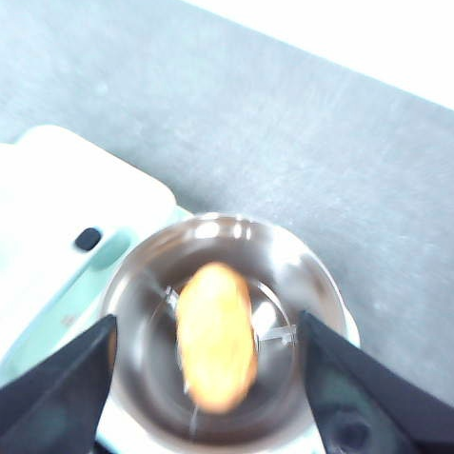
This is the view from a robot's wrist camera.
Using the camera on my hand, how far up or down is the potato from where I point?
down by 8.6 centimetres
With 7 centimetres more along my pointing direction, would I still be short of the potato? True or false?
true
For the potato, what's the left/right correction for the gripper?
right by 0.5 centimetres
